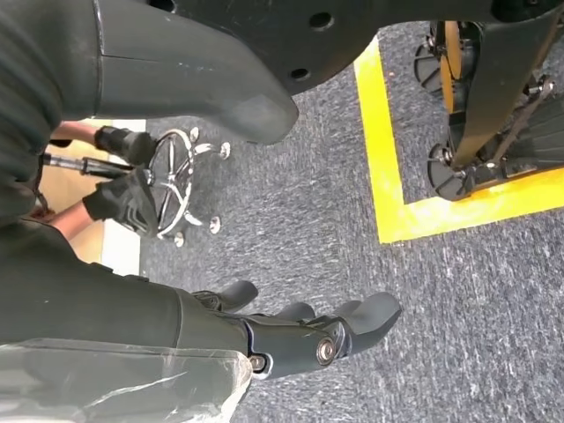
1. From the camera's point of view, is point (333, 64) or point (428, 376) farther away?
Point (428, 376)
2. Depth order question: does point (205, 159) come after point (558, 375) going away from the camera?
Yes
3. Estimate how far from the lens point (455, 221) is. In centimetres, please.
60.0cm
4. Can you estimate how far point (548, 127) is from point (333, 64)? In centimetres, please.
46.8cm
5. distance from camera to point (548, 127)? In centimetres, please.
50.0cm
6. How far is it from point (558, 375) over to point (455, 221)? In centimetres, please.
24.8cm
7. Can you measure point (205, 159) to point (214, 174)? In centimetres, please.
8.2cm
